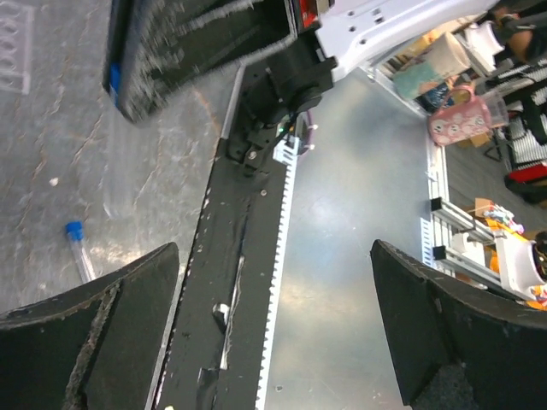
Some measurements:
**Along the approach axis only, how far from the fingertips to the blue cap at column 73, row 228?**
103 mm

